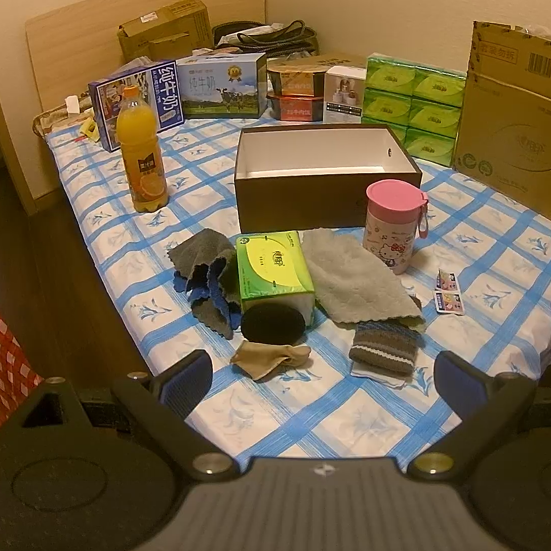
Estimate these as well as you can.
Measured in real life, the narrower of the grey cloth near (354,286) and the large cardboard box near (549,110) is the grey cloth.
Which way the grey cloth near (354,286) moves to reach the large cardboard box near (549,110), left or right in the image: right.
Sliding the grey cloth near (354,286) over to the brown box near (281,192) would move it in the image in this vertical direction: up.
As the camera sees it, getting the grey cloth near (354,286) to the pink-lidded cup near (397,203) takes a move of 6.6 centimetres to the right, 12.4 centimetres up and 0.4 centimetres forward.
